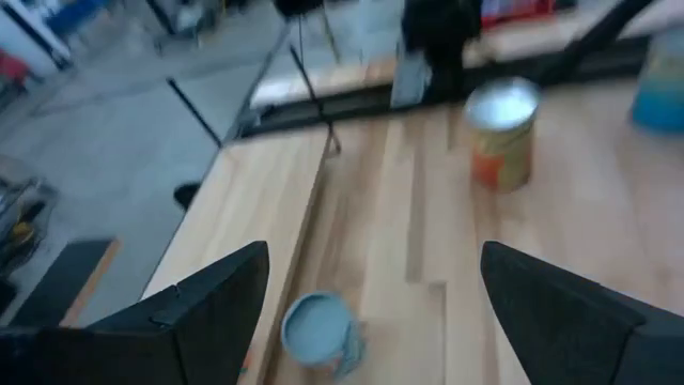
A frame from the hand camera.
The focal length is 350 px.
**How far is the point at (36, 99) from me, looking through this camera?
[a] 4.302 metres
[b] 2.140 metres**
[a]

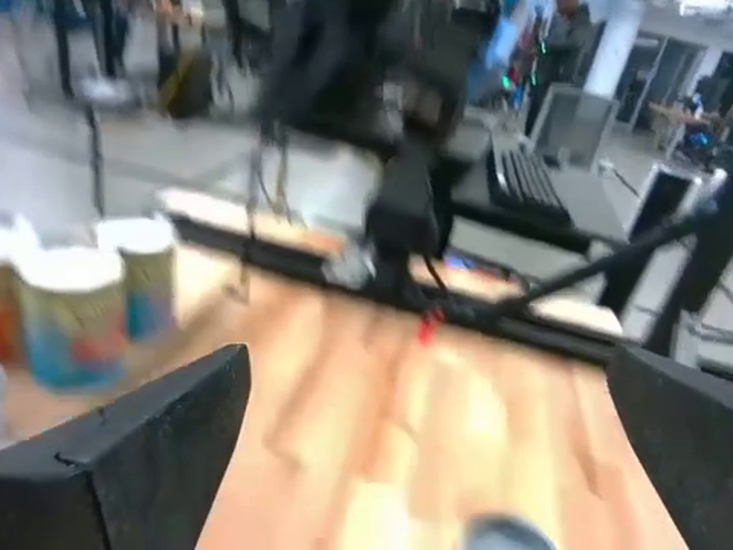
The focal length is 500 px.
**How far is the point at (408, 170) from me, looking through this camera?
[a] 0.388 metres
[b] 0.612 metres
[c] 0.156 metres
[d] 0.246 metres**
[b]

